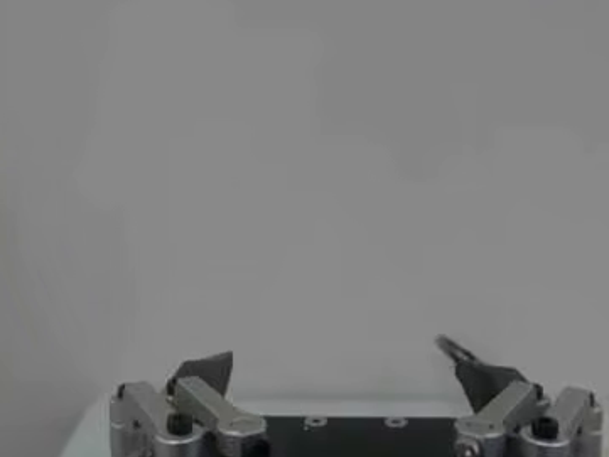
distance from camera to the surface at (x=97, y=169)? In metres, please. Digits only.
0.532
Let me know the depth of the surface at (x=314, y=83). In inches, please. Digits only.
19.9
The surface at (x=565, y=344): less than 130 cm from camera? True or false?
True.
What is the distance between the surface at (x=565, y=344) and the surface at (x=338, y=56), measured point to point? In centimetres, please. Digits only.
39.2
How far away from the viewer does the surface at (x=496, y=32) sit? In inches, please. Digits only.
18.6
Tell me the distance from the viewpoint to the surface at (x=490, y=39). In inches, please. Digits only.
18.6
